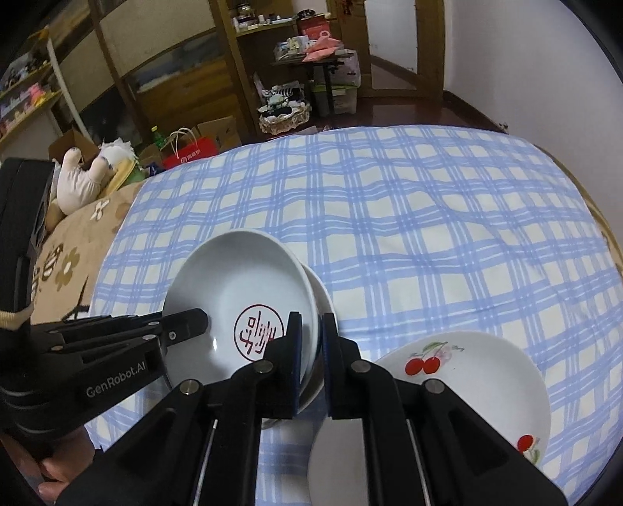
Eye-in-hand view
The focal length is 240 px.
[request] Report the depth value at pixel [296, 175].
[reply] 0.319 meters
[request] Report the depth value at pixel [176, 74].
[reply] 0.891 meters
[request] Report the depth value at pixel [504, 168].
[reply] 0.263 meters
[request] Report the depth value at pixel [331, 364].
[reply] 0.080 meters
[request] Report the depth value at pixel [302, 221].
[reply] 0.264 meters
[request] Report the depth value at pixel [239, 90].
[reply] 1.003 meters
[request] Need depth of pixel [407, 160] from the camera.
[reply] 0.305 meters
